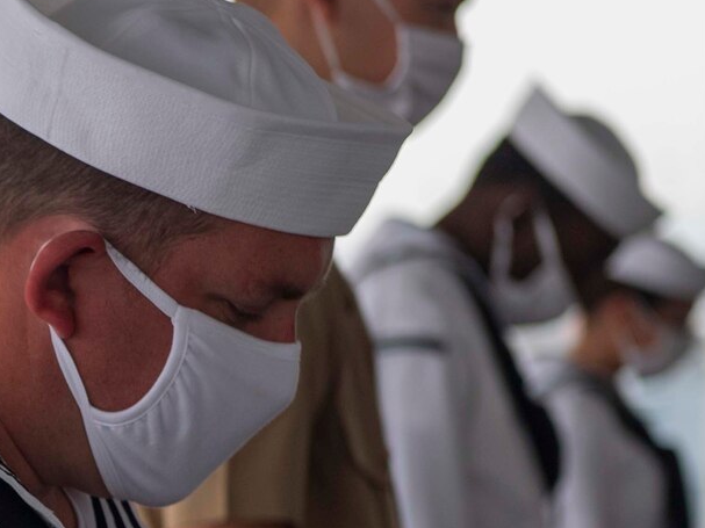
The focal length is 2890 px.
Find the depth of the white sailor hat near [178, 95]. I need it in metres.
1.75 meters
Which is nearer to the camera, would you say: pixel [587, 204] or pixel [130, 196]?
Pixel [130, 196]
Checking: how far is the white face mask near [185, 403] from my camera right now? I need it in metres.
1.85 meters
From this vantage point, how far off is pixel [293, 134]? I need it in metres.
1.78 meters
